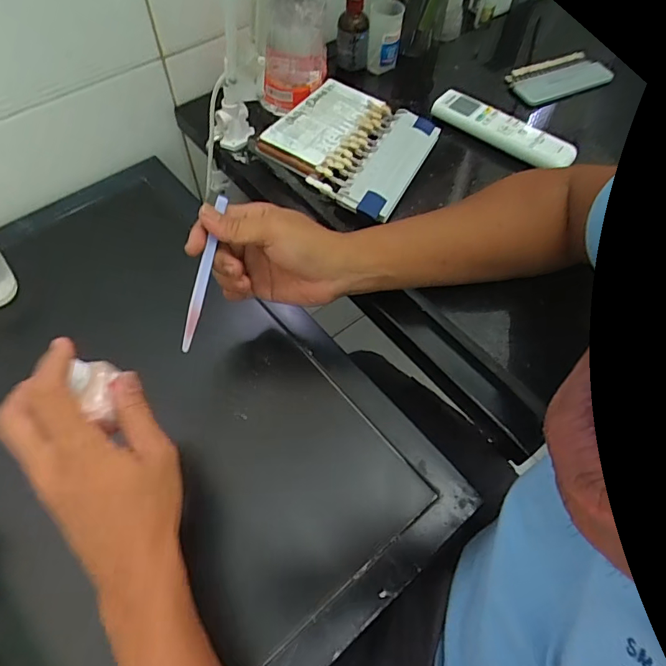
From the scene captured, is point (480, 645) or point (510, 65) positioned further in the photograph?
point (510, 65)

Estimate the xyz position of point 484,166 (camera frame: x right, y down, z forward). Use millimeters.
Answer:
(180, -198, 566)

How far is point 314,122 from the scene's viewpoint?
0.573 m

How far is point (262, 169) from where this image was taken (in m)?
0.584

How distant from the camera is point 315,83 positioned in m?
0.608

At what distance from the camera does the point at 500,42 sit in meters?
0.851

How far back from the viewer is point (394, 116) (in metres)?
0.587

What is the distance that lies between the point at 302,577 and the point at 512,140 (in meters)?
0.553

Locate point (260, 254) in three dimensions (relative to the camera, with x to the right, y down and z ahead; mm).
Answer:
(-68, -73, 447)

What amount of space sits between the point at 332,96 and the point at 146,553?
21.33 inches

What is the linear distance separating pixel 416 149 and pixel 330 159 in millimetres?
113

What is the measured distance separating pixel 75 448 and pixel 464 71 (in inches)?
33.79

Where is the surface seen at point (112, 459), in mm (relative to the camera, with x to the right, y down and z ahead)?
(-143, 82, 308)

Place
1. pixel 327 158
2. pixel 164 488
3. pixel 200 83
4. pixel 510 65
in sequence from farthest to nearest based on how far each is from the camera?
1. pixel 510 65
2. pixel 200 83
3. pixel 327 158
4. pixel 164 488

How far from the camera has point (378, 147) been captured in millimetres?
554

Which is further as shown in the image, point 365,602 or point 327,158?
point 327,158

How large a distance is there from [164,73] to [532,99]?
0.486 meters

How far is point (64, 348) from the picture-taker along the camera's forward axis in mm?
325

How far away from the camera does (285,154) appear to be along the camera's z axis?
547mm

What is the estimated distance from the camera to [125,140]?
63.5 cm

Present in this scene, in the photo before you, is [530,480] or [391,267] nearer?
[530,480]

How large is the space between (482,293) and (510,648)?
1.059 ft

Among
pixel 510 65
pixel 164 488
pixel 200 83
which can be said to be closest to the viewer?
pixel 164 488
